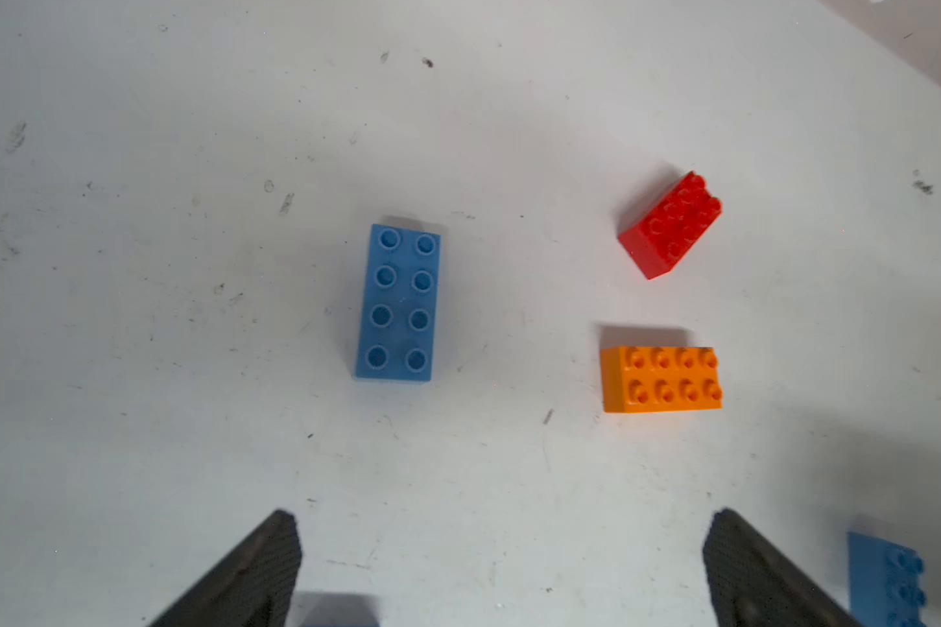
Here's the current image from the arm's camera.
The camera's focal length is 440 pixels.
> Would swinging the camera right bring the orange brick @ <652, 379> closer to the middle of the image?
yes
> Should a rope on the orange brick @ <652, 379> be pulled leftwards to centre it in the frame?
yes
